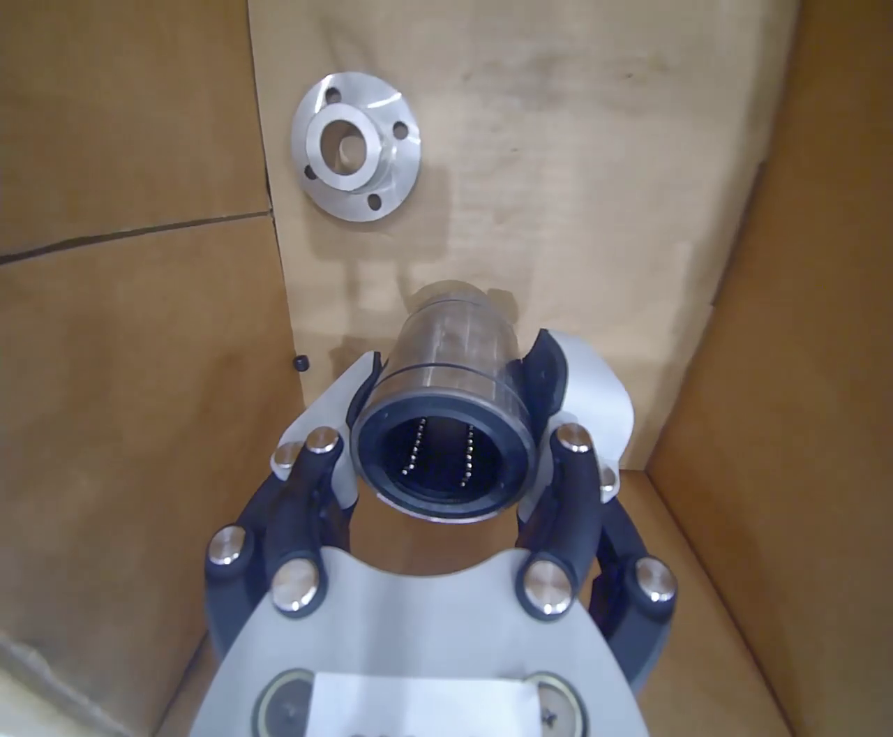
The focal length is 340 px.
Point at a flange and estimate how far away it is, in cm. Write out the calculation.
Pixel: (354, 131)
Opposite edges: (291, 146), (420, 146)
Size in the image = 420 − 291 = 129 px
Real size ≈ 5.4 cm
Depth = focal length × real size / size in the image = 340 × 5.4 / 129 = 14.2 cm
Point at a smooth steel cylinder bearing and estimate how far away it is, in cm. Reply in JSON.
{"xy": [410, 441], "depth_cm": 10.9}
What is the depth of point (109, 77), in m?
0.077
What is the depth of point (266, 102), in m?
0.137
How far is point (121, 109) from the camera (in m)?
0.082
